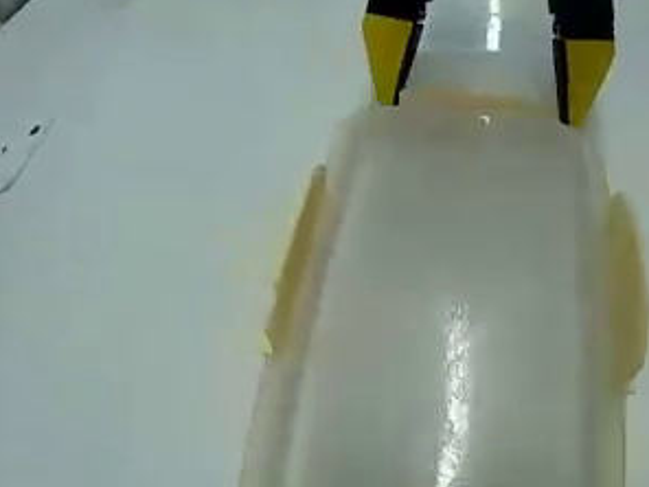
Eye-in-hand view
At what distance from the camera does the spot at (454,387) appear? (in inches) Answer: About 4.6 in.
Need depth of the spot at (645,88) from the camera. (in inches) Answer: About 7.9 in.
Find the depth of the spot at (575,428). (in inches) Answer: About 4.0 in.
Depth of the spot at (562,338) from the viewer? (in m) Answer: About 0.116 m.
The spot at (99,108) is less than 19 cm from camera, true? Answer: No.
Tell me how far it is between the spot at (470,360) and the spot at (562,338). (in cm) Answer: About 2.8 cm.
